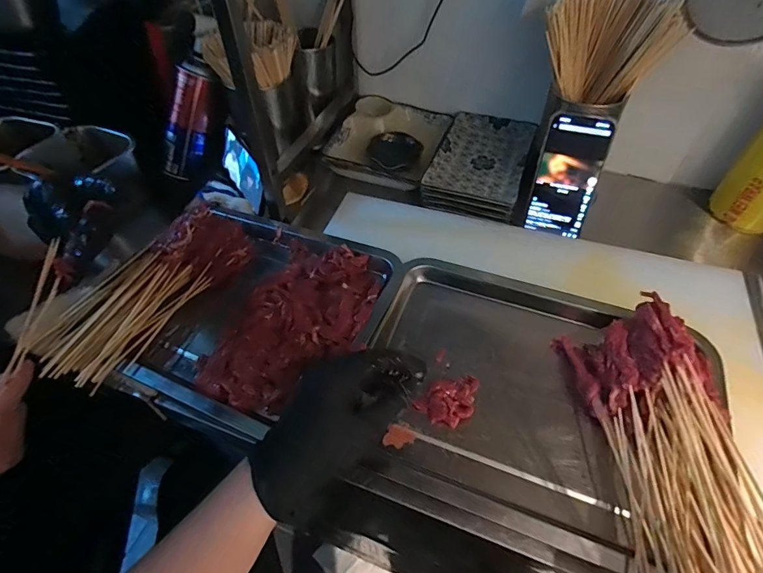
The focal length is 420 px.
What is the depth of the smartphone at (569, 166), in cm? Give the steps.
Edges: (586, 114), (548, 232)
Physical size parallel to the image plane ≈ 16.6 cm
Size in the image = √((586 - 548)² + (232 - 114)²) = 124 px
Distance = focal length · physical size / size in the image = 420 · 16.6 / 124 = 56.2 cm
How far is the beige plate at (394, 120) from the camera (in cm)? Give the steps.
Edges: (335, 131), (433, 159)
Physical size parallel to the image plane ≈ 17.1 cm
Size in the image = √((433 - 335)² + (159 - 131)²) = 102 px
Distance = focal length · physical size / size in the image = 420 · 17.1 / 102 = 70.4 cm
